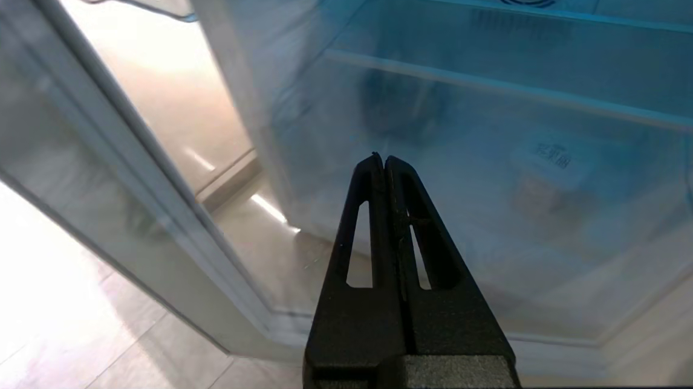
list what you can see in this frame A black two-finger gripper, a glass-like door standing open, a blue-tinted cabinet interior with a shelf, a blurry pale container and a shiny tiled floor.
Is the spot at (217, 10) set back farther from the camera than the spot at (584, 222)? no
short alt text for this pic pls Black gripper pointing into a blue-tinted cabinet
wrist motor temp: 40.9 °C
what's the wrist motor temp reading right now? The wrist motor temp reads 40.9 °C.
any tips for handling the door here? Move it slowly by its frame and keep the hard gripper tips from knocking the clear panel.
